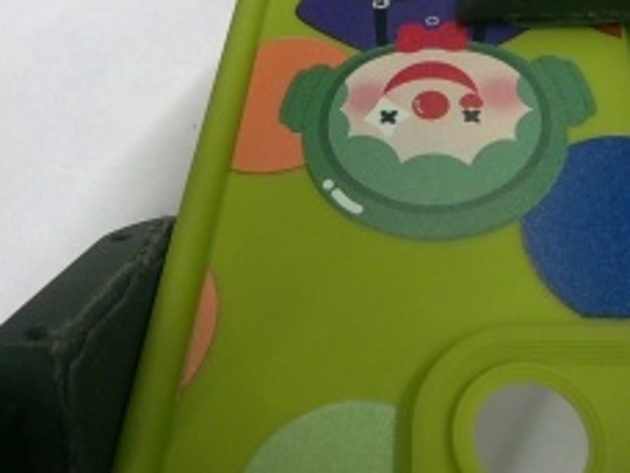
**Question:** Under 20 centimeters from the camera, the case at [432, 255]? (Y/N)
**Answer:** Y

**Question:** does the camera sit more than 6 centimeters from the surface at [402, 211]
(Y/N)
**Answer:** Y

**Question:** What's nearer the camera in this picture, the surface at [520, 430] or the surface at [518, 48]?
**Answer:** surface at [518, 48]

**Question:** closer to camera: the surface at [128, 12] or the surface at [606, 156]?
**Answer:** surface at [606, 156]

**Question:** how far away is the surface at [617, 128] from the camera in this shot
Give it in centimetres. Number only.
**Answer:** 7.8

**Question:** Estimate how far from the lens the surface at [95, 366] is. Give it in centimetres. Number only.
**Answer:** 6.6

